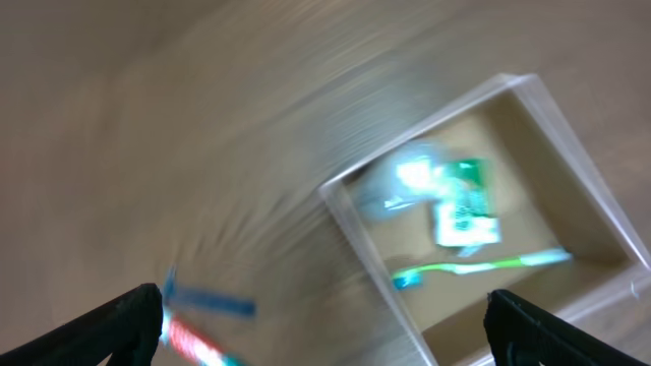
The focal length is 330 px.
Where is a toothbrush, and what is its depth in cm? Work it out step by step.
Pixel: (478, 266)
Opposite edges: (392, 280), (565, 251)
Span in pixels = √((565 − 392)² + (280 − 251)²) = 175 px
Actual span ≈ 18.9 cm
Distance from the camera = focal length × actual span ÷ span in pixels = 330 × 18.9 ÷ 175 = 35.6 cm
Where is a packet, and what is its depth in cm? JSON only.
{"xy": [463, 203], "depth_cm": 36.1}
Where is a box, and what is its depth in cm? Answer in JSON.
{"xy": [350, 220], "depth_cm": 38.6}
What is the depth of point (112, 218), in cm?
42.4
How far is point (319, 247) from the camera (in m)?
0.388
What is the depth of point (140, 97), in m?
0.435
